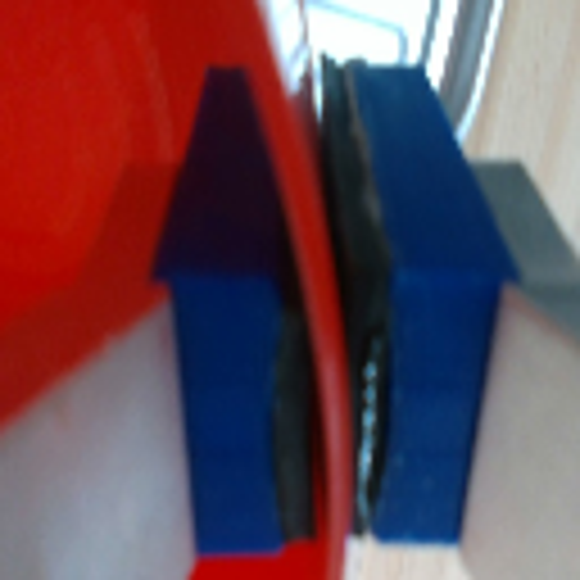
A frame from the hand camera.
In camera coordinates, the spot at pixel column 500, row 61 has a depth of 307 mm.
The distance separating the spot at pixel column 541, row 56 and the spot at pixel column 500, row 97 is roughly 27 mm.
From the lens, the spot at pixel column 546, row 61 is about 312 mm away.
The depth at the spot at pixel column 523, row 33 is 304 mm.
The range from the camera to the spot at pixel column 487, row 129 is 318 mm.
Taking depth into account, the spot at pixel column 487, row 129 and the spot at pixel column 523, row 33 are 41 mm apart.
The depth at the spot at pixel column 500, row 97 is 313 mm.
As the crow flies, the spot at pixel column 500, row 61 to the spot at pixel column 514, row 97 is 18 mm.
